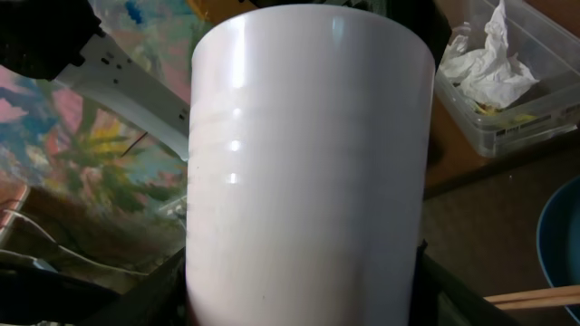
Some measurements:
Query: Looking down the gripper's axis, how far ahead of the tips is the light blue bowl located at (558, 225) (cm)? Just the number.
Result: 17.4
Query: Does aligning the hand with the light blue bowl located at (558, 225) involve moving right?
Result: yes
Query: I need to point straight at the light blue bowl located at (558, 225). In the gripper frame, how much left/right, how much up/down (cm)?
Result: 27.7 to the right, then 11.3 down
